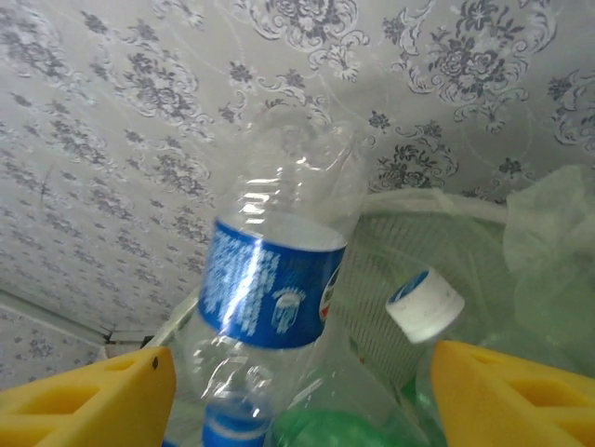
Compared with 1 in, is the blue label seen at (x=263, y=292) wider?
Yes

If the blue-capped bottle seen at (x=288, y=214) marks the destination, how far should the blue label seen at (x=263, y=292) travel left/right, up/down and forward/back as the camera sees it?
0.4 in to the right, 1.1 in up, 0.1 in back

